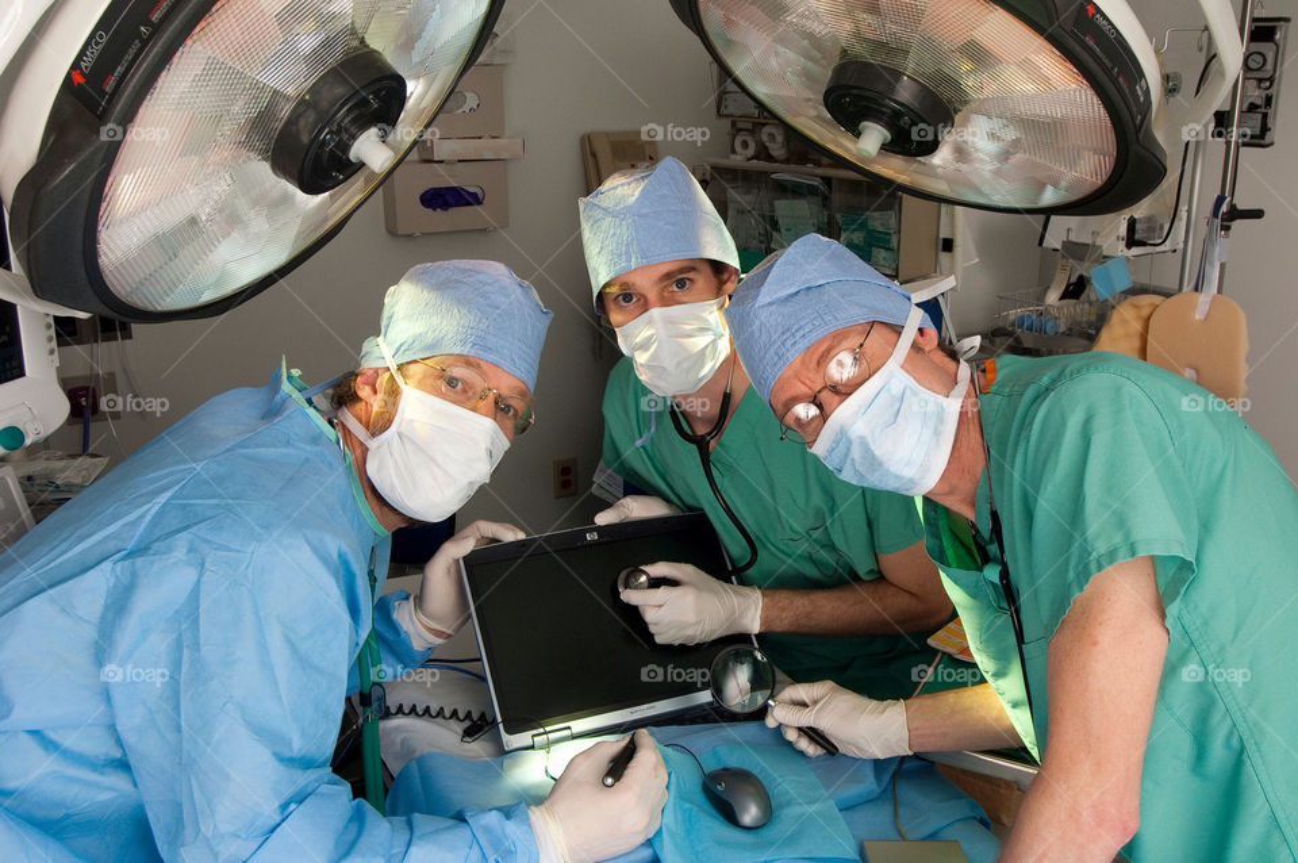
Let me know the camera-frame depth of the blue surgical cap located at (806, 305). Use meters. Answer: It's roughly 1.77 meters from the lens.
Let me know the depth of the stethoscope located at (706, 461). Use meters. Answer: It's roughly 2.33 meters from the lens.
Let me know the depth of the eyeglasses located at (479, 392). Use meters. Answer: It's roughly 2.00 meters from the lens.
